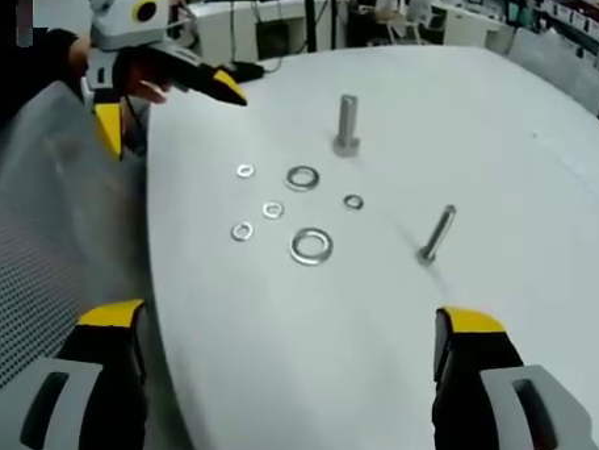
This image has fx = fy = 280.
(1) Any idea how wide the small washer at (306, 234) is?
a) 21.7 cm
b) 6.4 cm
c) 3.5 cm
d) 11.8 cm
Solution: c
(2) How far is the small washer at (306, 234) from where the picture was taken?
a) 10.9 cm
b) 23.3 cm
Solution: b
